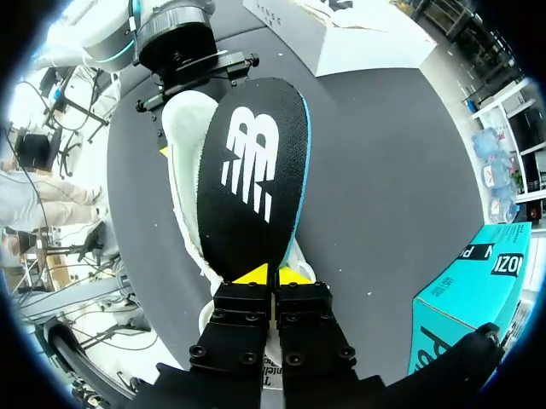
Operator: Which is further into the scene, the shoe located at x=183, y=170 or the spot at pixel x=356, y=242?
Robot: the spot at pixel x=356, y=242
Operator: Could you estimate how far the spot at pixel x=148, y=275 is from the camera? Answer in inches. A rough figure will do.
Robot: about 8 in
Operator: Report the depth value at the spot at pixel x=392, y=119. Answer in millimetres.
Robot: about 215 mm
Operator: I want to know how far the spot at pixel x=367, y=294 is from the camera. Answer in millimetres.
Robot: about 194 mm
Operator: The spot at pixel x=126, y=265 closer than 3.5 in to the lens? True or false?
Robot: false
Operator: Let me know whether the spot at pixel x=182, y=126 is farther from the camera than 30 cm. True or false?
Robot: false
